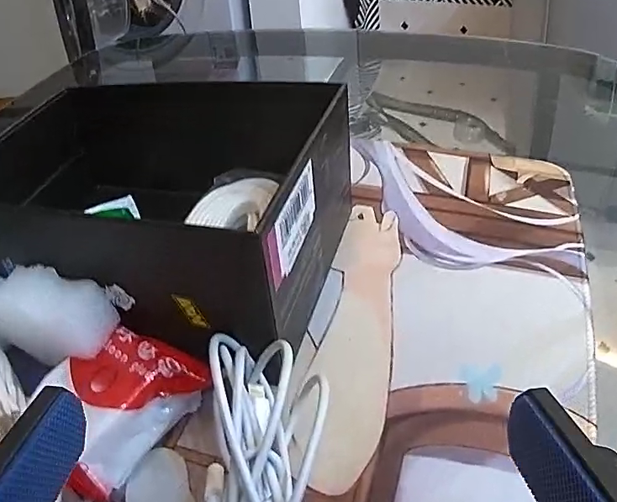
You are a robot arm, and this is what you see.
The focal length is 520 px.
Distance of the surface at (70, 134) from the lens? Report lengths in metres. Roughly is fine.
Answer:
0.29 m
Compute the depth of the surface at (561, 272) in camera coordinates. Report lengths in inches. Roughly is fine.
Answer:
9 in
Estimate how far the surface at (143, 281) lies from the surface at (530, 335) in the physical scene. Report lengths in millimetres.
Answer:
157 mm
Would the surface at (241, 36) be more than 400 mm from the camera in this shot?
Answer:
yes
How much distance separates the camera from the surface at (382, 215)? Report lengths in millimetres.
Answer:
275 mm
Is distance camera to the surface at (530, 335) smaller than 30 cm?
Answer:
yes
